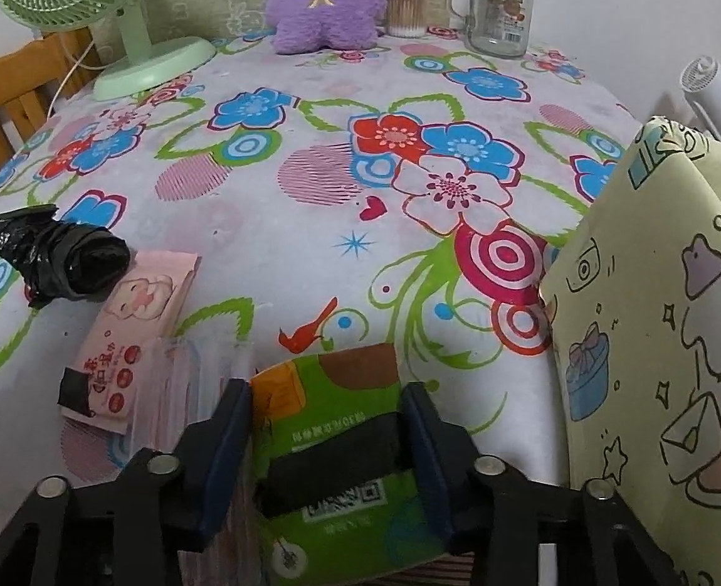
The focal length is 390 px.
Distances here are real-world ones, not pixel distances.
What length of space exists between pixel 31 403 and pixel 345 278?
165mm

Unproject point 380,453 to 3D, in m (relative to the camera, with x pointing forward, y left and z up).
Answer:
(0.098, -0.006, -0.043)

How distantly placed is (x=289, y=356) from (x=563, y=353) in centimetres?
10.6

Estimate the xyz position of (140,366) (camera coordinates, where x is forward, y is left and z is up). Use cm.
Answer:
(13.4, 8.7, -3.0)

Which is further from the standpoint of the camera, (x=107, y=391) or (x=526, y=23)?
(x=526, y=23)

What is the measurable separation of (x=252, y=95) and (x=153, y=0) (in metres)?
0.34

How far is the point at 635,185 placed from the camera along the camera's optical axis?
0.274 ft

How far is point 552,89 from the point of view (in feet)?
1.06

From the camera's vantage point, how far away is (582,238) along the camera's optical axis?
116mm

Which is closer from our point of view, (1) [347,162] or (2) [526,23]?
(1) [347,162]

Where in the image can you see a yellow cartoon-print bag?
(693, 354)

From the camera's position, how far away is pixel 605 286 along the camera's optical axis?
0.10 meters

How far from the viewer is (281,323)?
15.7 cm

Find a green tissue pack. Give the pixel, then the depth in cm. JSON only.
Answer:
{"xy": [336, 429], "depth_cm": 10.4}

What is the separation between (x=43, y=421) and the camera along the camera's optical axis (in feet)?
0.40

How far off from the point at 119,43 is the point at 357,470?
67.7 cm

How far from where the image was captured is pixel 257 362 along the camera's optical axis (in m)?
0.15

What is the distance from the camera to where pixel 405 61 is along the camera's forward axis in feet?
1.14

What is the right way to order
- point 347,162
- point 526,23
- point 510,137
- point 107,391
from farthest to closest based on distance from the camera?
point 526,23 → point 510,137 → point 347,162 → point 107,391
